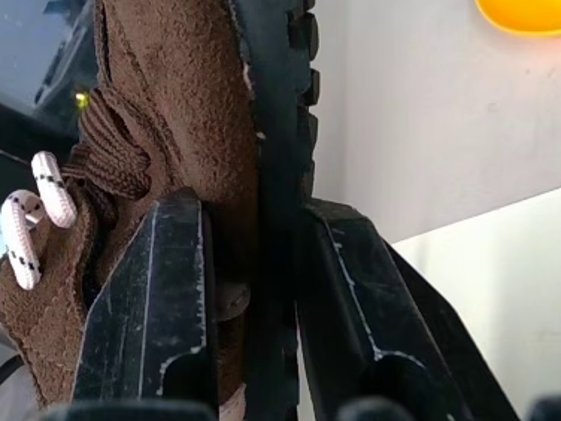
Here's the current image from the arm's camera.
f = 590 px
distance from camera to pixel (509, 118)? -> 14.2 inches
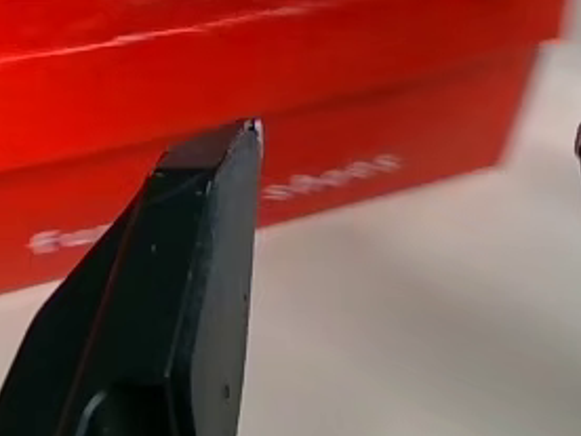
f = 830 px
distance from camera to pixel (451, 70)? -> 8.4 inches
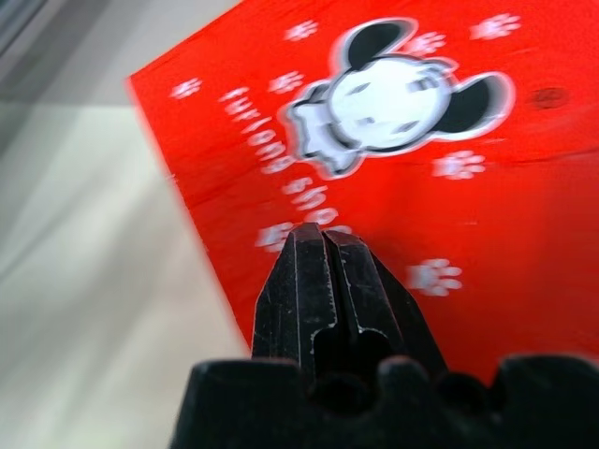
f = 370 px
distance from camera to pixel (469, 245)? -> 3.9 inches
